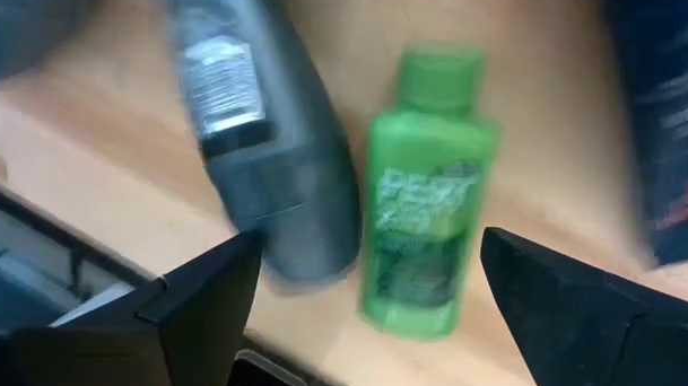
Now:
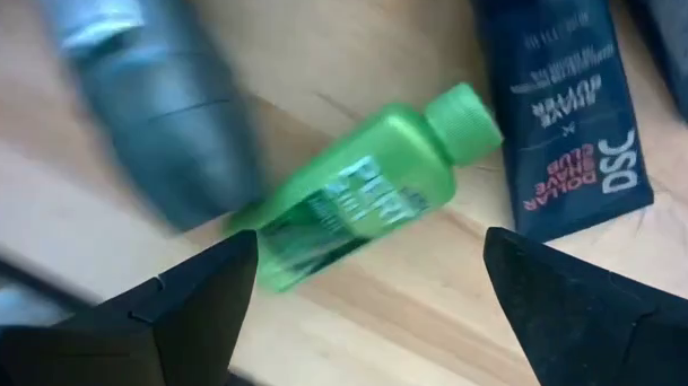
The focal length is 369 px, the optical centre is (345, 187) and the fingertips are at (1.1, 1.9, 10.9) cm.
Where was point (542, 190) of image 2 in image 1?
[680, 206]
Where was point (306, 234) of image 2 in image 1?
[404, 268]
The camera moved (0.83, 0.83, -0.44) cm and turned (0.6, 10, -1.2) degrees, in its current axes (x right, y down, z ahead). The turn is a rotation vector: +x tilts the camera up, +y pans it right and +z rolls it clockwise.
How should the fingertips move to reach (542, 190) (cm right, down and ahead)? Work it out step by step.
Same point in image 1: (680, 206)
Lens distortion: small
With the camera's turn undone = (680, 206) rotated by (-0.6, -10, 1.2) degrees = (577, 213)
Disparity in x = 577 - 542 = 35 px
Pixels from centre = 577 - 345 = 232 px
Depth = (focal length * move right - pixels from centre * move ahead) / disparity = (369 * 0.83 - 232 * (-0.44)) / 35 = (306.27 - (-102.08)) / 35 = 408.35 / 35 = 11.7 cm
Right of the camera = (x - centre x) * depth / focal length = (542 - 345) * 11.7 / 369 = 6.2 cm
Down from the camera = (y - centre y) * depth / focal length = (190 - 187) * 11.7 / 369 = 0.1 cm
From the fingertips = (right, down, depth) - fingertips = (6.2, 0.1, 11.7) - (1.1, 1.9, 10.9) = (5.1, -1.8, 0.8) cm
Would the fingertips close on that exact spot? no
